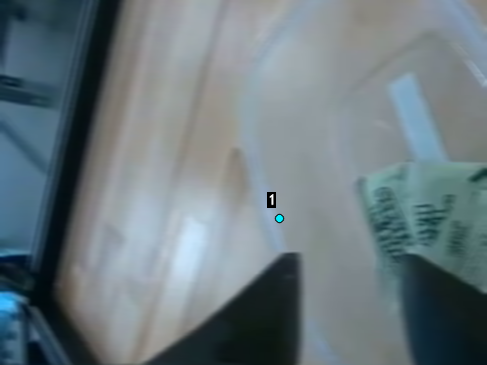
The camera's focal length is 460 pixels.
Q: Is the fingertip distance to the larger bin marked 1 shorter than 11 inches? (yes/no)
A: yes
